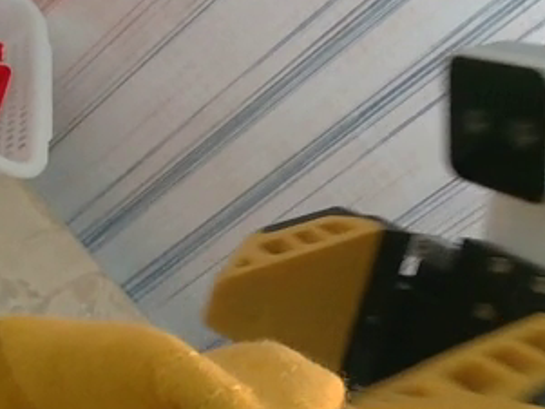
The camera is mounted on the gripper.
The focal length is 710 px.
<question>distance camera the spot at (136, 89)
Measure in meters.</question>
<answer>0.726 meters</answer>
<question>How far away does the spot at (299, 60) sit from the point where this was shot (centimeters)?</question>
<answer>68.7 centimeters</answer>
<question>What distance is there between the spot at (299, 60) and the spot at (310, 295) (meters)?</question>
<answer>0.492 meters</answer>
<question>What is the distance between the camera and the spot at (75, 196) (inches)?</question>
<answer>30.7 inches</answer>
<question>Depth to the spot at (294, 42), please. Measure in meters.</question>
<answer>0.682 meters</answer>
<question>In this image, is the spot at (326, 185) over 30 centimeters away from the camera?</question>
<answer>Yep</answer>
